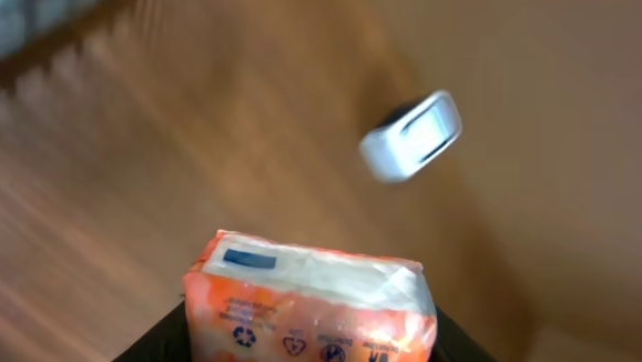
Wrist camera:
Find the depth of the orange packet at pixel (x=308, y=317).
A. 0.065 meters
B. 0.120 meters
A

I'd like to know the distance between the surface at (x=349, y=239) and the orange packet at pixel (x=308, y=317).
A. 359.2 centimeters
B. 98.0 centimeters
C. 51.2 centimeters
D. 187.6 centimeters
C

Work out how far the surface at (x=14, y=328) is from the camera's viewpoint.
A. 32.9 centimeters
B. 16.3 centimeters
A

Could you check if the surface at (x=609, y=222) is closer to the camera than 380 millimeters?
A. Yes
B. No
B

